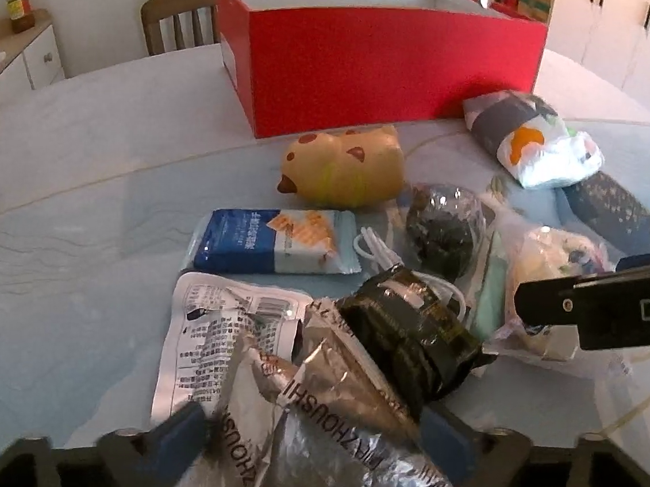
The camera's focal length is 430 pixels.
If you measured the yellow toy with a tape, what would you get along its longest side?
7.2 cm

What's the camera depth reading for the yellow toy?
23.3 cm

